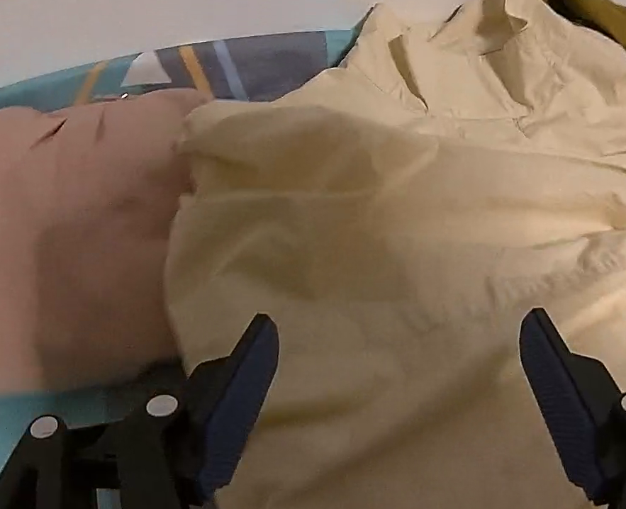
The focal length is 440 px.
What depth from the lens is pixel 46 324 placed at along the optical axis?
0.585 feet

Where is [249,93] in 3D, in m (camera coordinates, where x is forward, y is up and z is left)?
(0.357, 0.137, 0.058)

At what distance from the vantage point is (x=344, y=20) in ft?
1.126

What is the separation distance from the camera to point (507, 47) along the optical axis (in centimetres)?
30.2

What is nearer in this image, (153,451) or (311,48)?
(153,451)

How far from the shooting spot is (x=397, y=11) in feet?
1.125

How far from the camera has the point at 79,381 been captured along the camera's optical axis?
0.620ft

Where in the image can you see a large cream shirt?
(467,231)

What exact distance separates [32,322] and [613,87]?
0.449 meters

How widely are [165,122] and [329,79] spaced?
13.2 centimetres

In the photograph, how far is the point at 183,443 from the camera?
0.075 meters

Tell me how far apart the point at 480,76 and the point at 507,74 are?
0.023 metres

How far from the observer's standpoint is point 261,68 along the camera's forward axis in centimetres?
34.8

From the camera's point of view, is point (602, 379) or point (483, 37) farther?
point (483, 37)

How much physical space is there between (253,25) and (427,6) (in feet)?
0.527

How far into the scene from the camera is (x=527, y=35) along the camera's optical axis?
287 millimetres

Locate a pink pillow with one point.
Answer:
(20, 245)

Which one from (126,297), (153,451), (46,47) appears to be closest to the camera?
(153,451)

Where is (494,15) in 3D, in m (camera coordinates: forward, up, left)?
(0.317, 0.211, -0.155)
